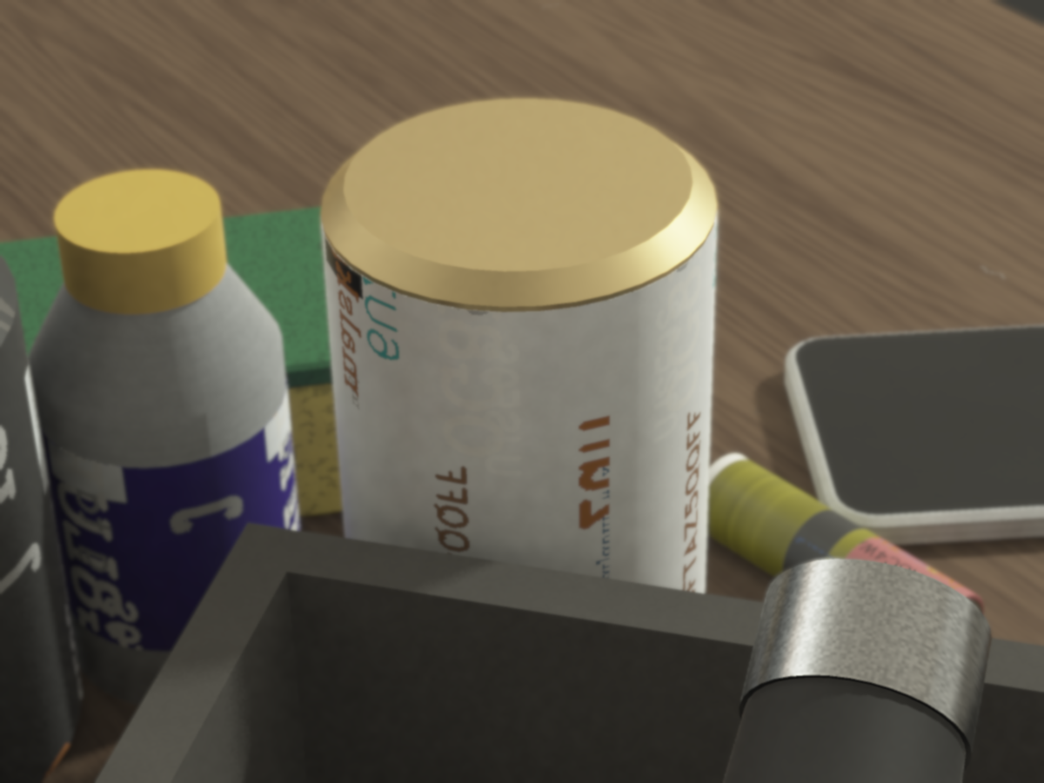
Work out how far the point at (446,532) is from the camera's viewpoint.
~0.395m.
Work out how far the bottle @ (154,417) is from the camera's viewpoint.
~0.427m.
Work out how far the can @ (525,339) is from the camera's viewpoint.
~0.370m.
